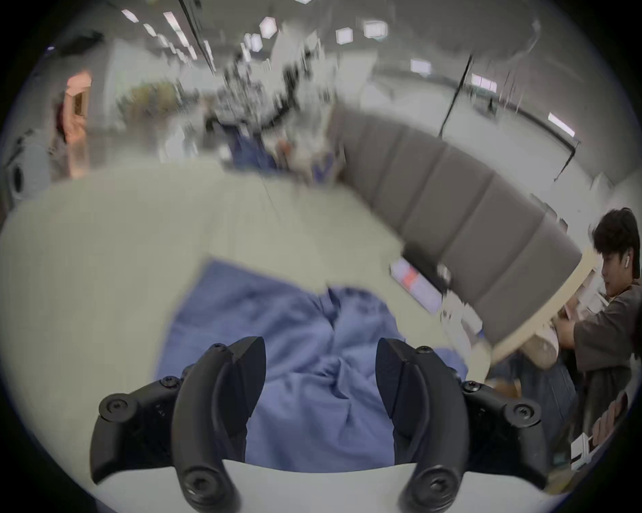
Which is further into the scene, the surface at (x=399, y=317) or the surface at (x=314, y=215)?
The surface at (x=314, y=215), by depth.

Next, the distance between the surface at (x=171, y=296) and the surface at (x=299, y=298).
About 8.5 inches.

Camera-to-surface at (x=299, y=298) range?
12.8 inches from the camera.

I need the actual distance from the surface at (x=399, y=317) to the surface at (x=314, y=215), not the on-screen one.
13.9 inches or so.

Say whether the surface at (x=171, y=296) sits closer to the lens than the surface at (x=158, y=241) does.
yes

